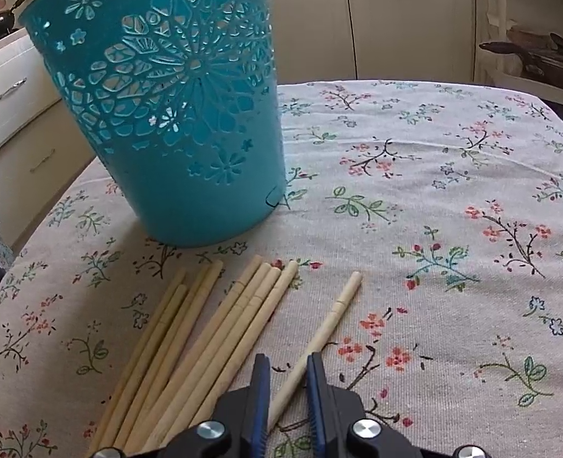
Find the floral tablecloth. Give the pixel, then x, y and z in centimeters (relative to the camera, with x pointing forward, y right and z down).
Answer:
(481,300), at (13.2, 9.1, 2.9)

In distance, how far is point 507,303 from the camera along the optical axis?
127 millimetres

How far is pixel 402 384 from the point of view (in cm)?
11.2

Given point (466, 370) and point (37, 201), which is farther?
point (37, 201)

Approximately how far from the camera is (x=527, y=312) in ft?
0.396

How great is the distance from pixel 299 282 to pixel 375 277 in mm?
36

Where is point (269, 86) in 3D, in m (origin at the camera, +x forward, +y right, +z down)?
(0.165, -0.006, -0.074)

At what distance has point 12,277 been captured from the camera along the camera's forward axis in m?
0.213

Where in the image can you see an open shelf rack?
[555, 93]

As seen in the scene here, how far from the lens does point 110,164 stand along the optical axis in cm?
15.4

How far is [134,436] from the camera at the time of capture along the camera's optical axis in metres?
0.108

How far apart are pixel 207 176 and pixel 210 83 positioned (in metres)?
0.047

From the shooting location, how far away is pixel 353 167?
0.742ft

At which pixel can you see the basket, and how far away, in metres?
[175,97], 0.132 metres

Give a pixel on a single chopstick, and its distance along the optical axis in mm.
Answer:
(334, 311), 141 mm

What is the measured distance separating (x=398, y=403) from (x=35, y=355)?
0.199 m

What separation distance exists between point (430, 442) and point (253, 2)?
19.2 centimetres

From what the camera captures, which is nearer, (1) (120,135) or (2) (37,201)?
(1) (120,135)

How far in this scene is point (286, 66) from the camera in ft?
3.514

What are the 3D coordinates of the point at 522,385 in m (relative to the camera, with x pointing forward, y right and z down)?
(0.097, 0.096, 0.057)

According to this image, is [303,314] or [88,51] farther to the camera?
[303,314]
